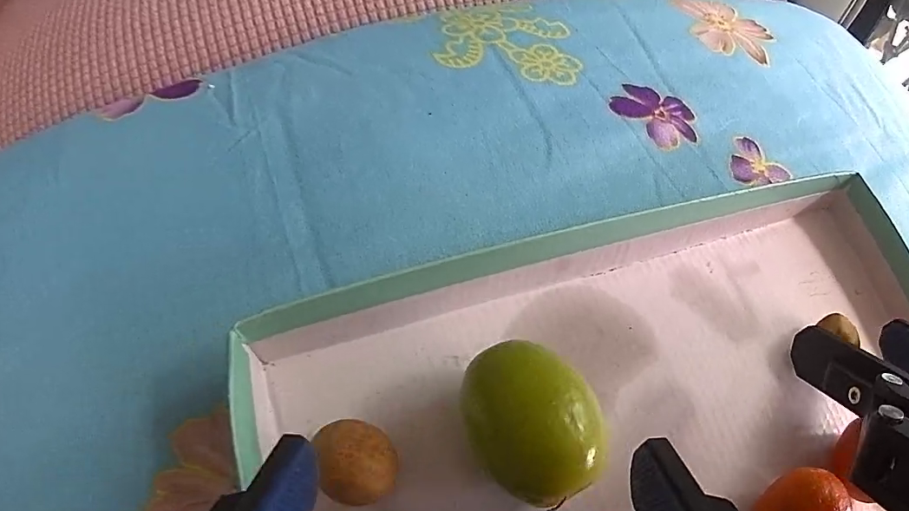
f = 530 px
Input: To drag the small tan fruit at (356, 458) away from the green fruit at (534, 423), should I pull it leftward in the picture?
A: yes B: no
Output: A: yes
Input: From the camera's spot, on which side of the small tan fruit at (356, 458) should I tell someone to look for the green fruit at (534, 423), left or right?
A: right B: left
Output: A: right
